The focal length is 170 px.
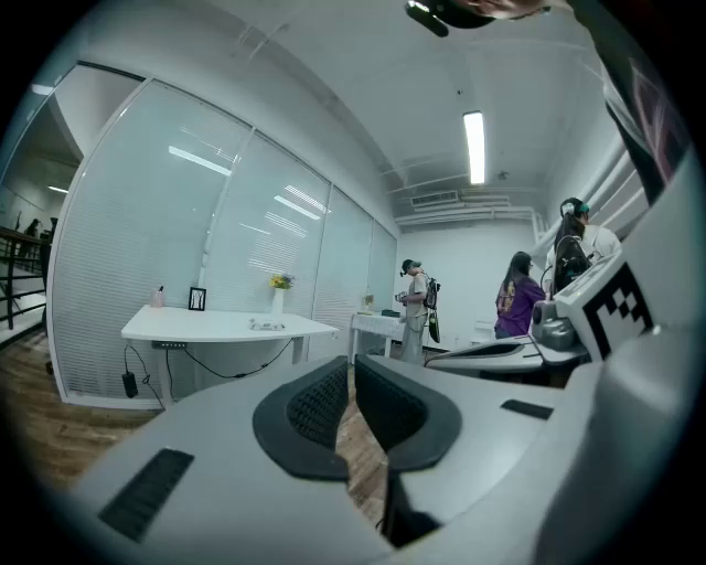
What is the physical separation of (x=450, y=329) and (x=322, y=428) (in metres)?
3.72

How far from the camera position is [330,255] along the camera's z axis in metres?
2.02

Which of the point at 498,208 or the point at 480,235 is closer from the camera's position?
the point at 498,208

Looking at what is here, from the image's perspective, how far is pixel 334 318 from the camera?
2115 mm

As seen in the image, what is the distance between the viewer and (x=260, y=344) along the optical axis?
1.26 meters

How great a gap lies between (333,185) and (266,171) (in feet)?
3.08

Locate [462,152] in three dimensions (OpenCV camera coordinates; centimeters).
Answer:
(183.6, -209.3, 204.9)

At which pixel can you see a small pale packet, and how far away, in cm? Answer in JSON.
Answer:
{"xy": [267, 324], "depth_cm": 85.1}

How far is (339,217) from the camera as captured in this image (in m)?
2.12

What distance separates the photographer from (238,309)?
1.18 meters

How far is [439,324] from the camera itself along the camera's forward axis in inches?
124.30

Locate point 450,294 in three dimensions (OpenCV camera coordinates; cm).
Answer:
(205.3, 31.2, 315.1)

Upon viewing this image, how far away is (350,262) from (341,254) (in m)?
0.21

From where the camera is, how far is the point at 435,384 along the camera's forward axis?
0.07m

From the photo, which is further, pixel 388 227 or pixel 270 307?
pixel 388 227

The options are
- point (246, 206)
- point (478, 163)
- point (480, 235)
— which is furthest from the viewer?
point (480, 235)

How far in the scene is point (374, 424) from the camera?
0.08m

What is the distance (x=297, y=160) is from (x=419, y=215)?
270.0cm
